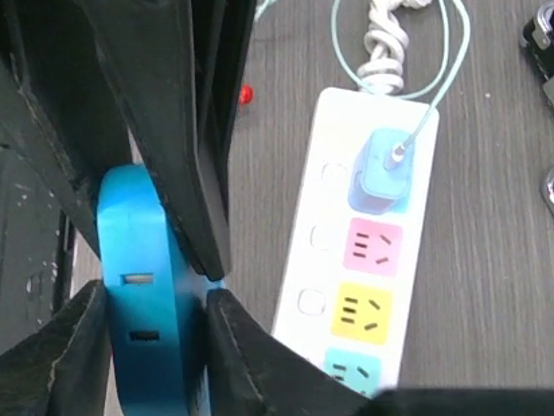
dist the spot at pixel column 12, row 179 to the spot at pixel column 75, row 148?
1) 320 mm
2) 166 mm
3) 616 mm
1) 320 mm

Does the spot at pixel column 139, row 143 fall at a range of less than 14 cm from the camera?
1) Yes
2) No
1) Yes

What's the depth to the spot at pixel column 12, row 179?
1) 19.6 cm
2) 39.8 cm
2) 39.8 cm

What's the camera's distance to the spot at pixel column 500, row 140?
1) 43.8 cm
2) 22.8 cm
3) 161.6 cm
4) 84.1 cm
1) 43.8 cm

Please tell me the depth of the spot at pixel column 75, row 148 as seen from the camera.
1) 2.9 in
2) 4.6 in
2) 4.6 in

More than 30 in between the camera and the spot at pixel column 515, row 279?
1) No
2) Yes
1) No

